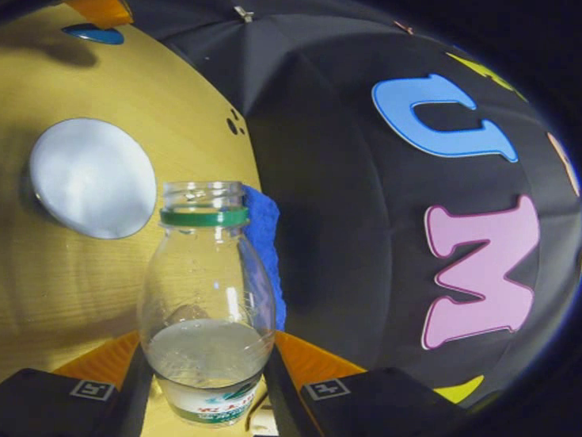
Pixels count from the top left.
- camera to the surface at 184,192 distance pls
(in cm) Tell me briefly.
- Along the camera's viewing axis, the surface at 184,192 is 8.5 cm out.
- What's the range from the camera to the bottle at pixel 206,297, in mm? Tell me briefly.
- From the lens, the bottle at pixel 206,297 is about 83 mm away.
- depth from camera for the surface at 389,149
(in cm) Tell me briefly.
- The distance between the lens and the surface at 389,149 is 48.4 cm.
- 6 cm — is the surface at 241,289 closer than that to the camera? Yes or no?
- No.
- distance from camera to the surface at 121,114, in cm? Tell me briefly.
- The depth of the surface at 121,114 is 16.3 cm.
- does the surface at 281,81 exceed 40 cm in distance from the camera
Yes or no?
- Yes.
